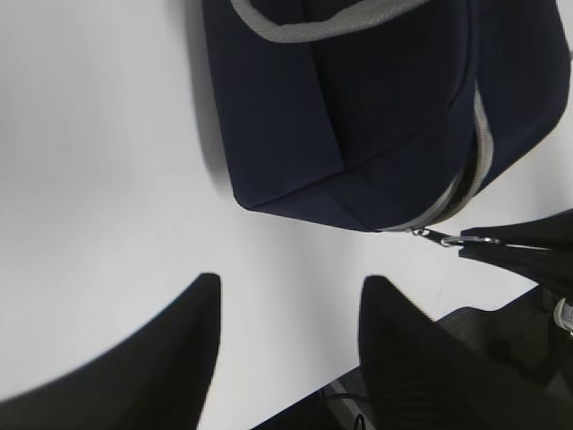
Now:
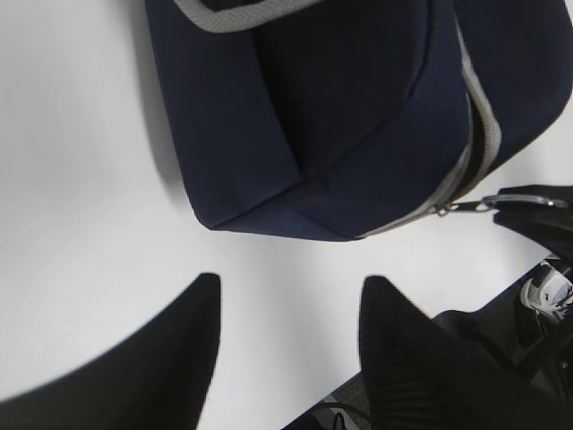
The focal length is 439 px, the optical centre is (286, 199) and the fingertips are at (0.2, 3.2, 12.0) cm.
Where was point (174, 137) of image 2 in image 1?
[219, 128]
